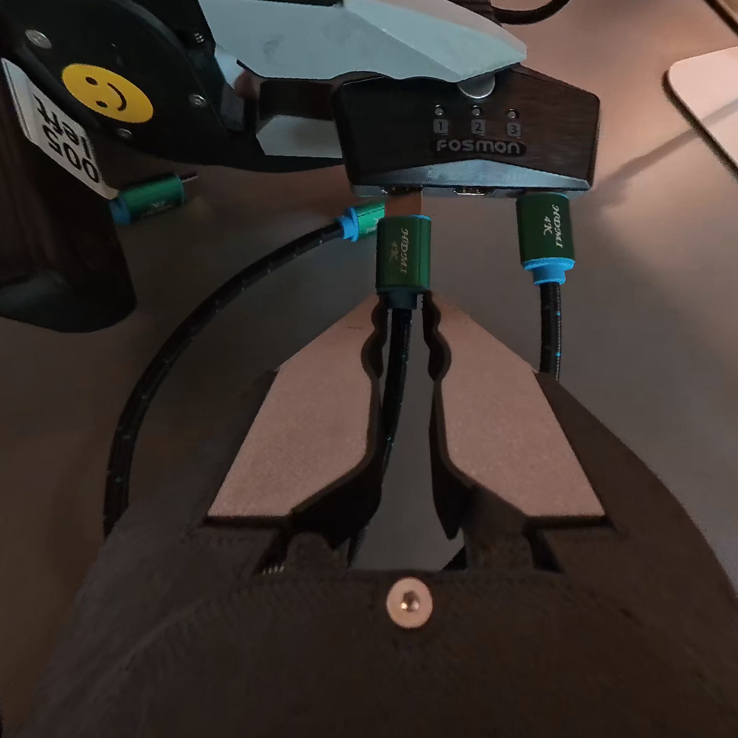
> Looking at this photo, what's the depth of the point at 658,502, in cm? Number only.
6.4
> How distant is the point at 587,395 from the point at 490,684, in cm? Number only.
17.4
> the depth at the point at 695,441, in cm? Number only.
18.6
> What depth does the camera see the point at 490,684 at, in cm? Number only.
4.6
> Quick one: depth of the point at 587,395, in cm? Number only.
18.8
